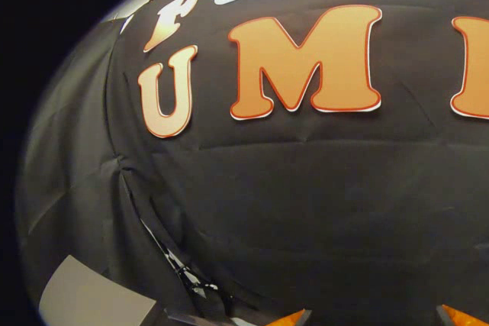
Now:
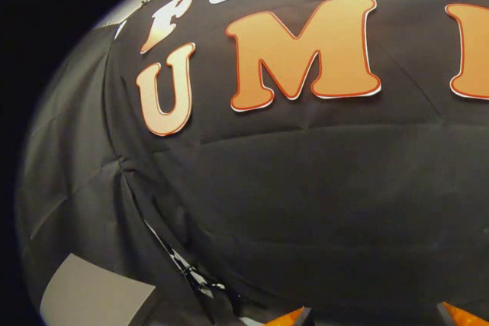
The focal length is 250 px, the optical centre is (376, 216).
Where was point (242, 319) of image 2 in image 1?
[234, 319]
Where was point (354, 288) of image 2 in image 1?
[345, 296]
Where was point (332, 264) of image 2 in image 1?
[325, 272]
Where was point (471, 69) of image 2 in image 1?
[473, 86]
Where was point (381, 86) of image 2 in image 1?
[380, 102]
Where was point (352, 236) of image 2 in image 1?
[345, 246]
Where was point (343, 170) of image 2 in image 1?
[339, 183]
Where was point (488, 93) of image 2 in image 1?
[488, 112]
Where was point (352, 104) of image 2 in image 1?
[351, 118]
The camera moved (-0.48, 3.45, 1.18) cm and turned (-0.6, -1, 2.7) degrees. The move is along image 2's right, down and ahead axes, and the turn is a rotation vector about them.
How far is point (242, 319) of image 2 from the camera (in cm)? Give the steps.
Match in image 1: (234, 319)
Lens distortion: too large to triangulate
Depth ≈ 134.1 cm
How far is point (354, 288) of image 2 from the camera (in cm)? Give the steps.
Match in image 1: (345, 296)
Lens distortion: too large to triangulate
Depth ≈ 89.4 cm
